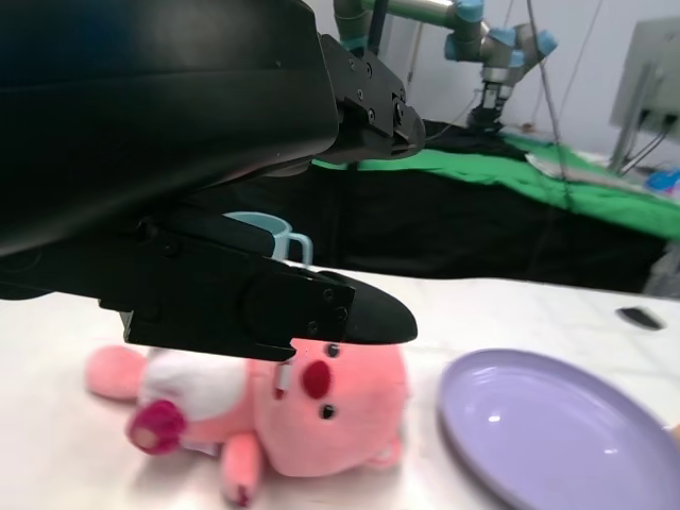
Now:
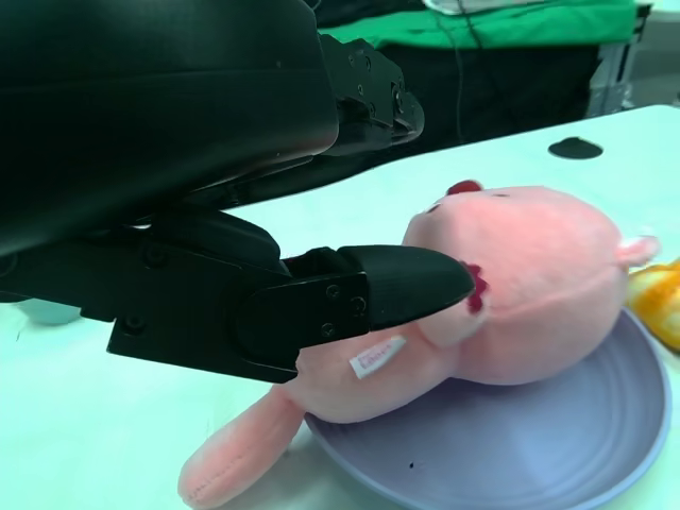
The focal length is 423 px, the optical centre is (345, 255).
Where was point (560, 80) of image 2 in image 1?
[627, 256]
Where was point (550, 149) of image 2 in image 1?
[616, 312]
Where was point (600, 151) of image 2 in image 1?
[663, 327]
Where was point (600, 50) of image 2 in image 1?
[667, 245]
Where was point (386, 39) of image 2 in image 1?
[498, 181]
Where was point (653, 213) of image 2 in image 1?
out of view
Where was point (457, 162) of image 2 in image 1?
[540, 296]
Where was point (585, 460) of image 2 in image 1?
out of view
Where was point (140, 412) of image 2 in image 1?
hidden
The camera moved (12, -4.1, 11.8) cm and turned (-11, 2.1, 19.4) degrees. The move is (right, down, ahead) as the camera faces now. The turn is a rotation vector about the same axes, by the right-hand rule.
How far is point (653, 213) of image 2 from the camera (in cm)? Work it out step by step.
Match in image 1: out of view, so can't triangulate
Depth by eye: about 39.0 cm
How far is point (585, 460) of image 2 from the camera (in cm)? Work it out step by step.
Match in image 1: out of view, so can't triangulate
Depth by eye: about 20.9 cm
